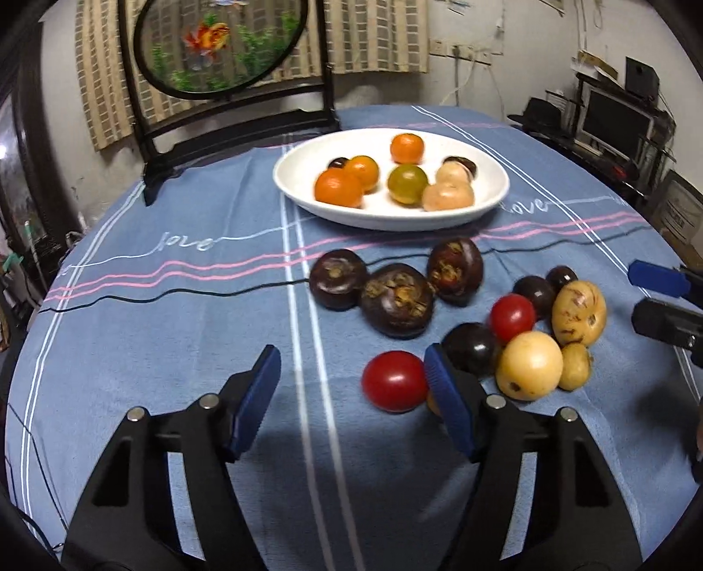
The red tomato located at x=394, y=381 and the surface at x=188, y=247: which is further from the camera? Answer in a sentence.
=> The surface at x=188, y=247 is the more distant one.
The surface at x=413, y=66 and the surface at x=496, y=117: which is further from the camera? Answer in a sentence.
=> The surface at x=496, y=117 is the more distant one.
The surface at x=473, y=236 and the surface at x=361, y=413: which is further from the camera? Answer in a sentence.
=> The surface at x=473, y=236 is the more distant one.
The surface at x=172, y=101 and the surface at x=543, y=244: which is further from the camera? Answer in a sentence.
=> The surface at x=172, y=101 is the more distant one.
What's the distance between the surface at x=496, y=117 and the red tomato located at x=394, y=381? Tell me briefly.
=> Just about 1.446 m.
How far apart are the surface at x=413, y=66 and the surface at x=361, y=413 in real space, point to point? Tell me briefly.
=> ~1.098 m
